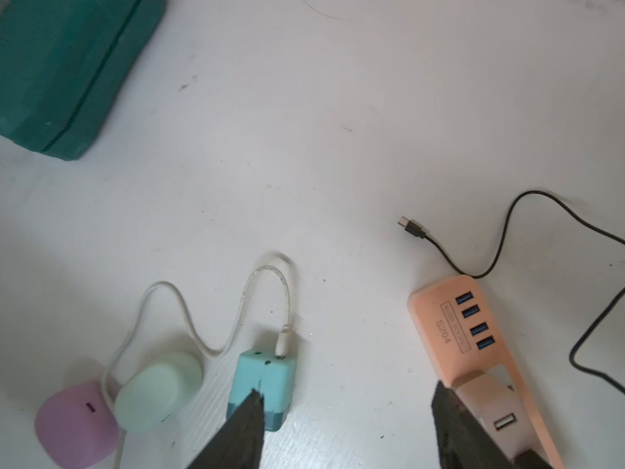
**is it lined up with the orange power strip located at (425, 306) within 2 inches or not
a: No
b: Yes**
a

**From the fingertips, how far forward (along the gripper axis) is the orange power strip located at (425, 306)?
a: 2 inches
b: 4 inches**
b

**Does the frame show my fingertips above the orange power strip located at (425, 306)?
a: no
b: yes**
a

